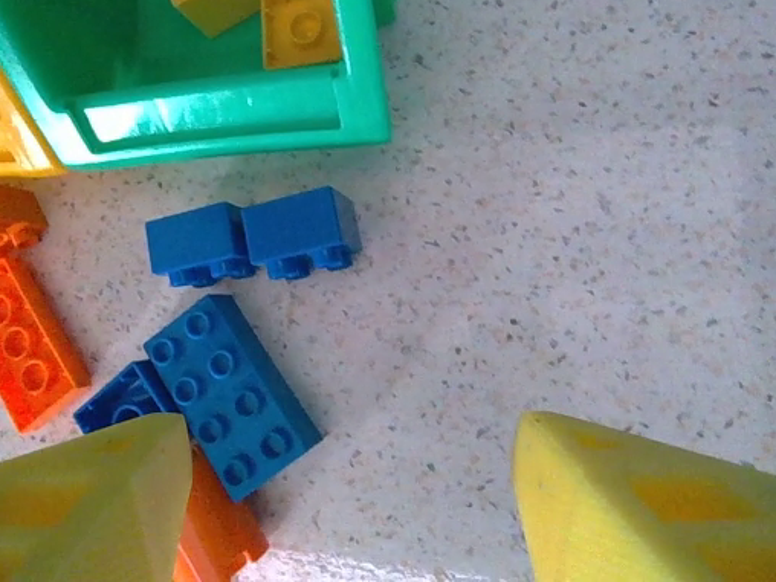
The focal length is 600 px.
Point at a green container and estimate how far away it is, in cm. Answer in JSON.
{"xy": [58, 40], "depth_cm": 20.1}
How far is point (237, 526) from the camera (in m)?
0.198
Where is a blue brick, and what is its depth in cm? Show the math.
Location: (249, 422)
Edges: (179, 317), (279, 471)
Size in the image = sqrt((279 - 179)**2 + (471 - 317)**2) = 184 px
Real size ~ 6.2 cm
Distance = focal length * real size / size in the image = 600 * 6.2 / 184 = 20.2 cm
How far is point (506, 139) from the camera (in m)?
0.210
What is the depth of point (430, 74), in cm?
22.0
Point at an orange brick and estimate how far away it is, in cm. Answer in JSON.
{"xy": [38, 375], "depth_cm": 23.5}
